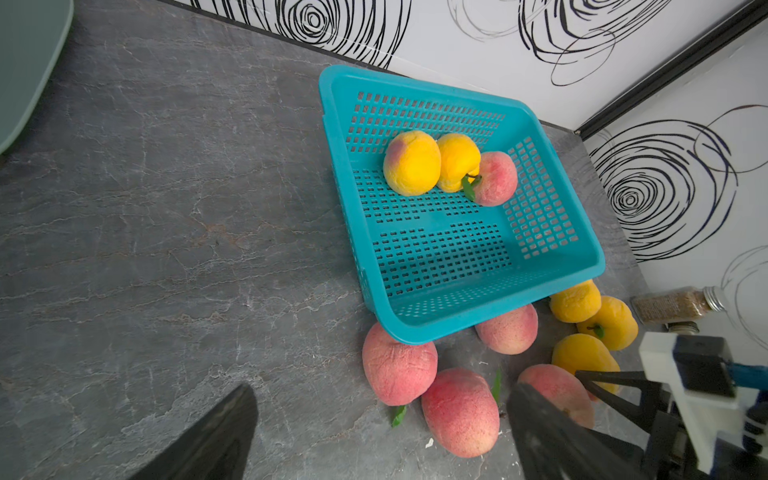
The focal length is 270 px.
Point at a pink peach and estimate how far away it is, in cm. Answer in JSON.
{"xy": [508, 332], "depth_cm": 30.9}
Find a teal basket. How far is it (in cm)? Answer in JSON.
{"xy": [454, 261], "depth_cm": 38.4}
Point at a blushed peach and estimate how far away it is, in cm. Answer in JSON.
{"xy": [460, 407], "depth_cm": 25.0}
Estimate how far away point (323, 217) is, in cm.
32.7
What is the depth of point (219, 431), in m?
0.074
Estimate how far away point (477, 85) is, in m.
0.583
